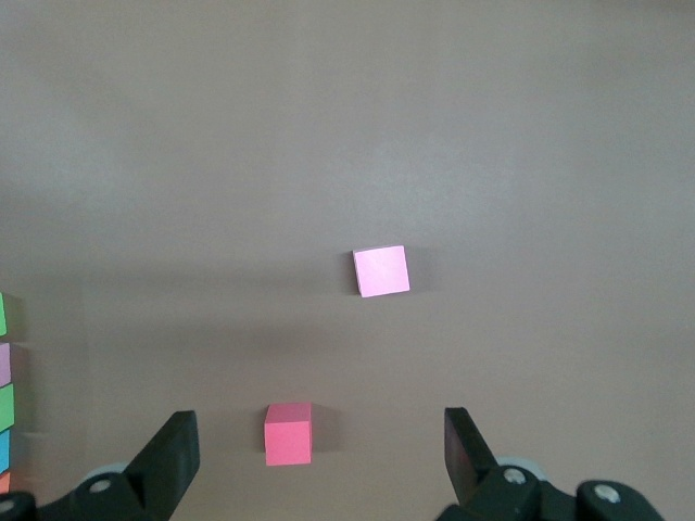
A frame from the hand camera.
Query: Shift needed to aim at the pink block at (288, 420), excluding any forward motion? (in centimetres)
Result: 6.8 to the left; 19.7 down
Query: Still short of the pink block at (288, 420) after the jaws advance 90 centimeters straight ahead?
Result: no
